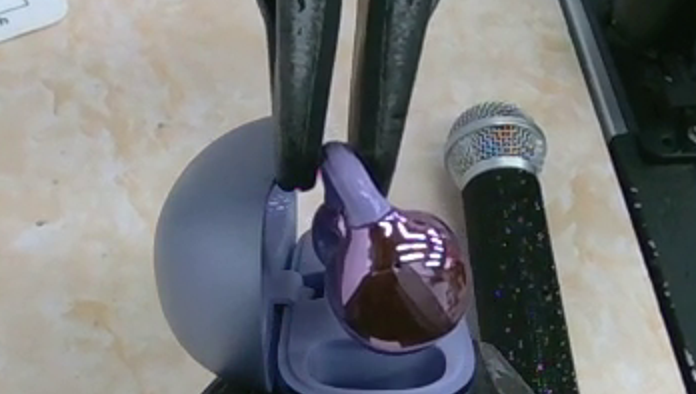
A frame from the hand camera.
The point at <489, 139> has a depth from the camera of 16.7in.
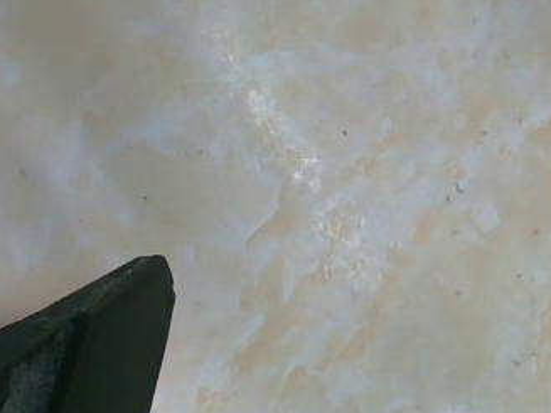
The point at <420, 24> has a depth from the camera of 11.7in.
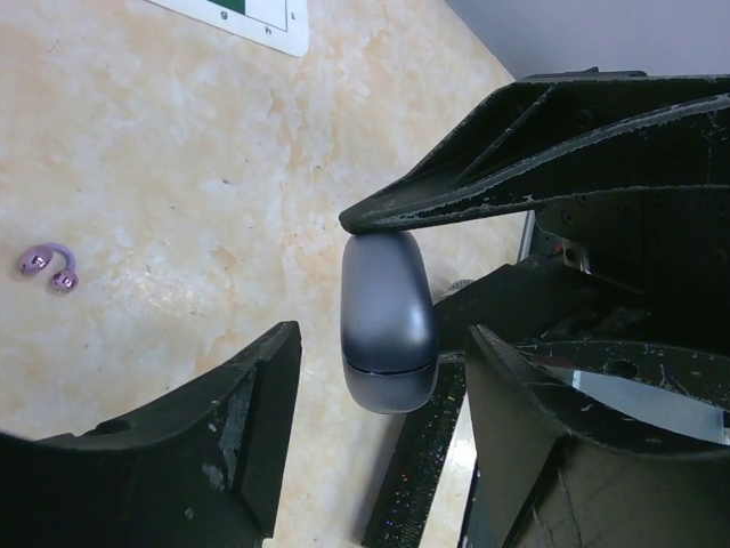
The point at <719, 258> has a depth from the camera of 5.2in.
